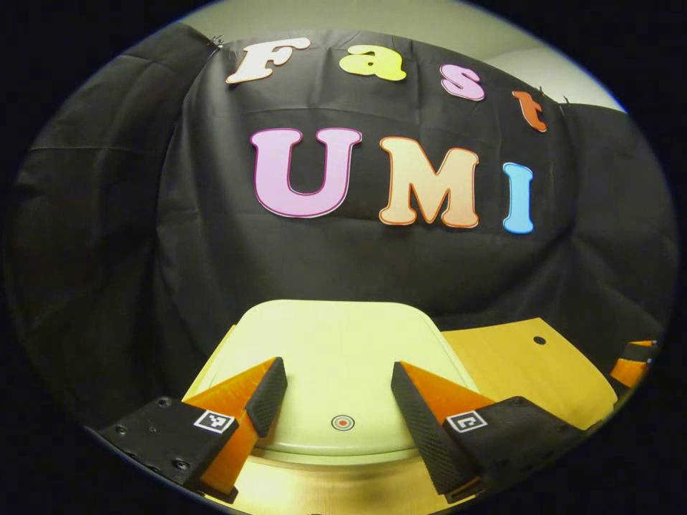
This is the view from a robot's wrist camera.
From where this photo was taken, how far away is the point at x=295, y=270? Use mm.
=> 647 mm
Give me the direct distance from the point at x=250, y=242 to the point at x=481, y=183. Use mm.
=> 742 mm
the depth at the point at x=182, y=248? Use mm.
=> 597 mm
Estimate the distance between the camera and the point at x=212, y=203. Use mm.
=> 575 mm
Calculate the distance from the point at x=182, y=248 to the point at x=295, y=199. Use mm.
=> 420 mm
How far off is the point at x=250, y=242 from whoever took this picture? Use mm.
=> 615 mm
